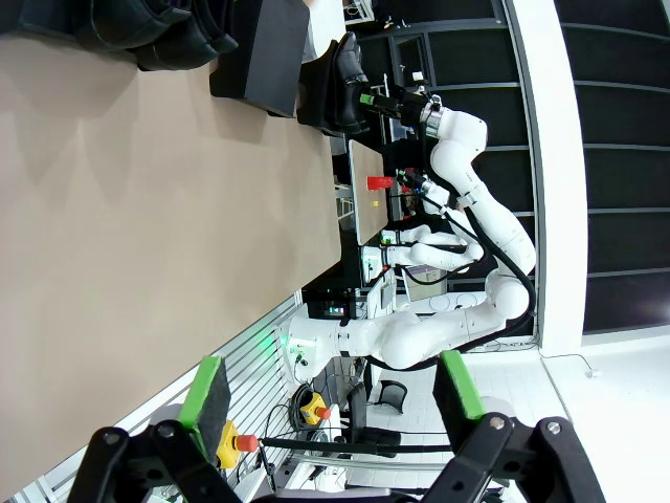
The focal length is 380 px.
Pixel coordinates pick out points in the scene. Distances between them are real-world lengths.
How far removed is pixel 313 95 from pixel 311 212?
0.309 metres

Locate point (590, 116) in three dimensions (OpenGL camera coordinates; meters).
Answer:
(2.567, 1.404, -3.007)

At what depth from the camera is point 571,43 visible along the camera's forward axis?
2863 millimetres

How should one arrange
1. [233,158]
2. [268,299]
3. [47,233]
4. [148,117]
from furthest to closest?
[268,299], [233,158], [148,117], [47,233]

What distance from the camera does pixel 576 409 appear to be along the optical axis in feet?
8.829

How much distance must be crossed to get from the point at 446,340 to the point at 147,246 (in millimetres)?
787

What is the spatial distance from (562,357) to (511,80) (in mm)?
2959

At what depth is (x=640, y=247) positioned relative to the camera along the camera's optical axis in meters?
3.136

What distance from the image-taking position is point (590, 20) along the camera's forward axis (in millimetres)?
2711

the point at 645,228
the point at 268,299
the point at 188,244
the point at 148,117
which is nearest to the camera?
the point at 148,117

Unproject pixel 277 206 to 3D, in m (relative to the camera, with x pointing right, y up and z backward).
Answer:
(-0.120, 0.107, -0.800)

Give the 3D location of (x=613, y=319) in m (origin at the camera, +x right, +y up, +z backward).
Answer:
(3.108, -0.686, -3.381)

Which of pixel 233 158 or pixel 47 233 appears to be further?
pixel 233 158

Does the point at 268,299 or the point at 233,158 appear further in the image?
the point at 268,299

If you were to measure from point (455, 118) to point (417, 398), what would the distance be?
3.170m

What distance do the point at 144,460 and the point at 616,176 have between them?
4265 mm

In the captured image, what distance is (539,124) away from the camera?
3.172 meters

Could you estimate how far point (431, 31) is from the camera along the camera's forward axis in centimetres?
346.2

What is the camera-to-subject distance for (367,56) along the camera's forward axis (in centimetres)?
385.2

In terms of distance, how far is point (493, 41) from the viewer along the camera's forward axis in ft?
10.739

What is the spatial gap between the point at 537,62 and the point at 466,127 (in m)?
3.156

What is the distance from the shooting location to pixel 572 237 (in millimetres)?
3308
